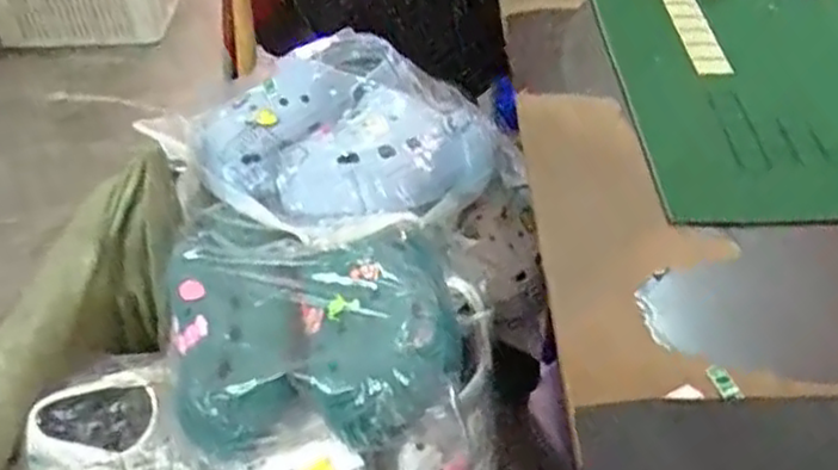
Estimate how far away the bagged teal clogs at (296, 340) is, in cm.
70.0
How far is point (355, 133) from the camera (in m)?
0.791
